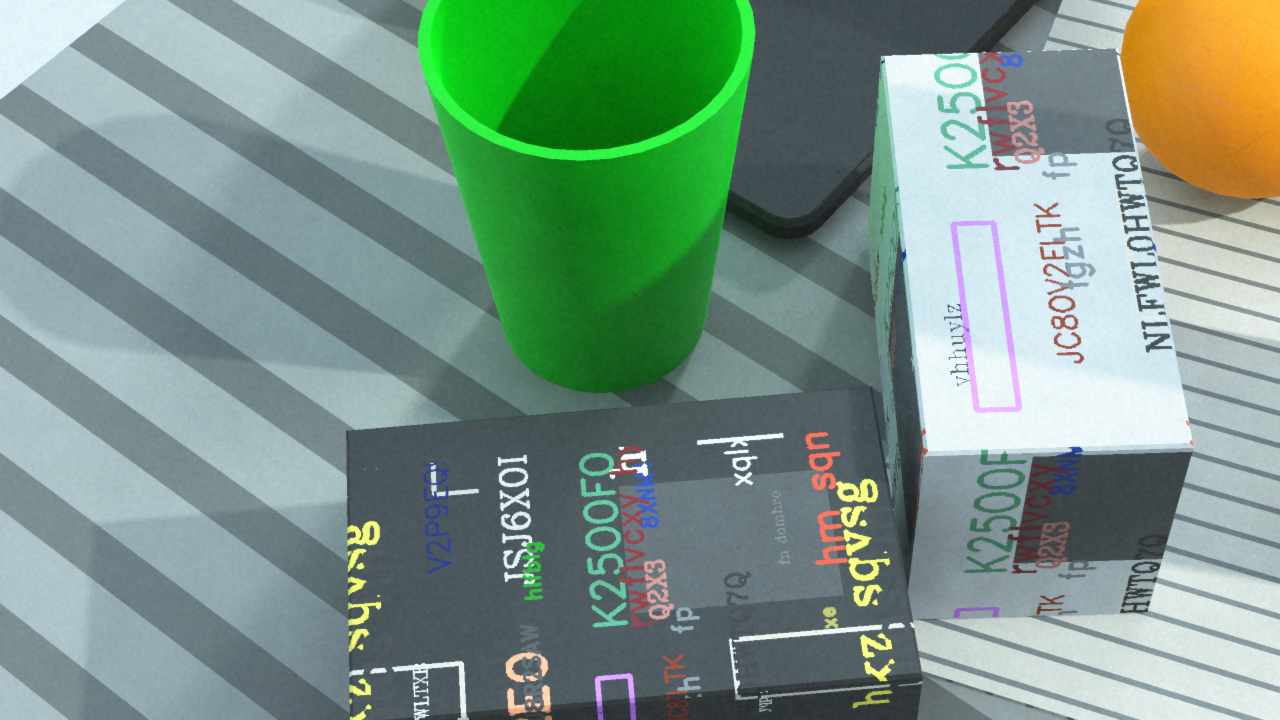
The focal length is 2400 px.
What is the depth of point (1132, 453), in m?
0.542
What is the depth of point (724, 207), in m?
0.613
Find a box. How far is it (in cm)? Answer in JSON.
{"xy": [1022, 336], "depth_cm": 55.9}
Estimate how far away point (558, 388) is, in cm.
64.7
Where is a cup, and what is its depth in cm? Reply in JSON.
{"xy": [601, 218], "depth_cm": 57.2}
